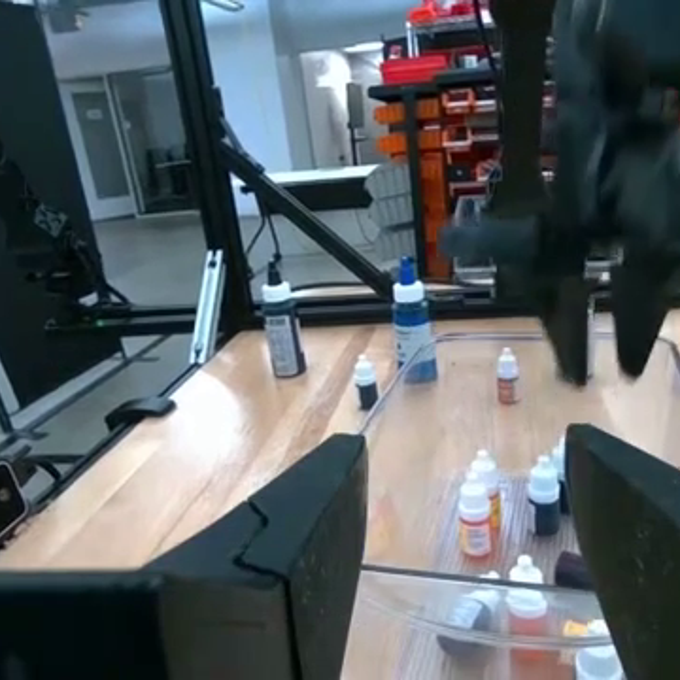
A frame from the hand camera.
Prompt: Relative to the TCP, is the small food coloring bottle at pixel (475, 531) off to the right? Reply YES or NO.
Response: YES

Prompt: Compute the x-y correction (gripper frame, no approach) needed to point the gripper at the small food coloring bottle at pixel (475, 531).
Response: 1.0 in to the right, then 6.6 in down

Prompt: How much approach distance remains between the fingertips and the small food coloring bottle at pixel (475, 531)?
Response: about 7.5 in

